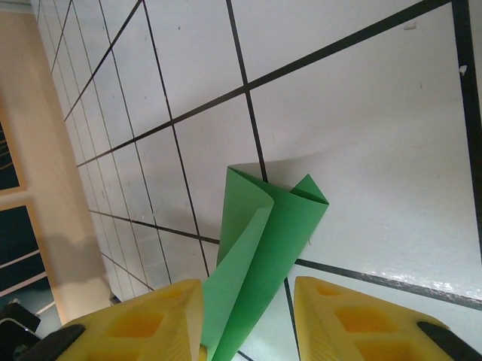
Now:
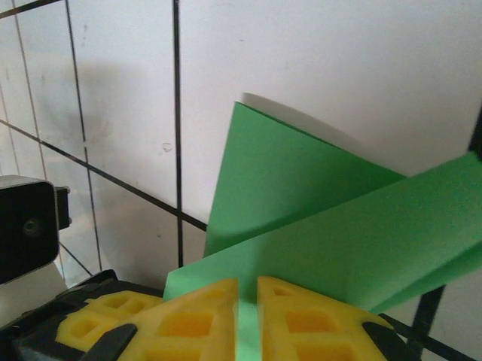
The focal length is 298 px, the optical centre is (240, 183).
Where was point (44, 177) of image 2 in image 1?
[134, 241]
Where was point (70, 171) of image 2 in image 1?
[147, 233]
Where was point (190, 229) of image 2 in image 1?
[207, 245]
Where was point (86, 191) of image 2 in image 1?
[158, 241]
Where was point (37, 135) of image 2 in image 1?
[128, 217]
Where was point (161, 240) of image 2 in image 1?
[196, 257]
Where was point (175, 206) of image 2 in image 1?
[196, 233]
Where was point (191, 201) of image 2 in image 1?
[202, 228]
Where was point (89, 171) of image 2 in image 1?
[158, 230]
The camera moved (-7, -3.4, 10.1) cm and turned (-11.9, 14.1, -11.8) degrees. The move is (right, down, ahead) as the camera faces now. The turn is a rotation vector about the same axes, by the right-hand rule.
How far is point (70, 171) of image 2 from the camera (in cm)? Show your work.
Same point in image 1: (147, 233)
Lens distortion: small
With the camera's turn undone = (147, 233) rotated by (11.9, -14.1, 11.8) degrees = (56, 143)
Disparity in y = 143 - 171 = -28 px
Pixels from centre = 143 - 183 = -40 px
Depth = (focal length * move down - pixels from centre * move ahead) / disparity = (298 * (-3.4) - (-40) * 10.1) / (-28) = (-1013.2 - (-404)) / (-28) = -609.2 / (-28) = 21.8 cm
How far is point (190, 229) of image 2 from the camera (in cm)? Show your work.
Same point in image 1: (207, 245)
Lens distortion: small
With the camera's turn undone = (207, 245) rotated by (11.9, -14.1, 11.8) degrees = (124, 168)
Disparity in x = 124 - 190 = -66 px
Pixels from centre = 124 - 240 = -116 px
Depth = (focal length * move right - pixels from centre * move ahead) / disparity = (298 * (-7) - (-116) * 10.1) / (-66) = (-2086 - (-1171.6)) / (-66) = -914.4 / (-66) = 13.9 cm
